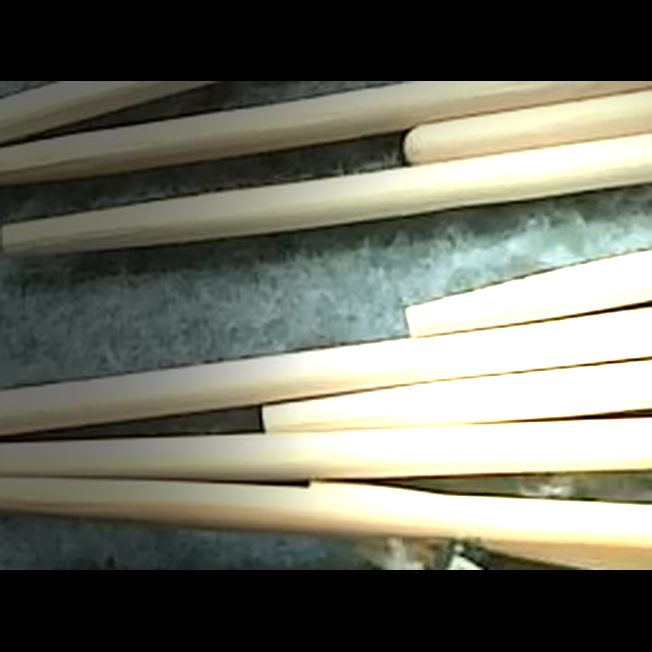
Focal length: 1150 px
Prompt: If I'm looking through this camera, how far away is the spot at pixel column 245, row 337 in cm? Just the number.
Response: 14.5

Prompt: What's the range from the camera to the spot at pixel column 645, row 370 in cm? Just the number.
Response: 13.6

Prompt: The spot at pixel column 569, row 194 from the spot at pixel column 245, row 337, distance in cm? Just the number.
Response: 4.2

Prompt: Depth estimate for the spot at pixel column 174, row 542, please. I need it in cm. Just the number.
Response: 14.1

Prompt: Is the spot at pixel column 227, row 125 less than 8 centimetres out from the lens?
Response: no

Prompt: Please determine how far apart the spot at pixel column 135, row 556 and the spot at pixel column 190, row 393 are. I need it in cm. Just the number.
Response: 2.2

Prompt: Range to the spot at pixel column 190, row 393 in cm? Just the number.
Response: 14.0

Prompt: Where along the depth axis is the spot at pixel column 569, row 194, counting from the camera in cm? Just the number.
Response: 14.5

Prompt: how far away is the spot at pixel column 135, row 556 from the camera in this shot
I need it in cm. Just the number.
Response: 14.1

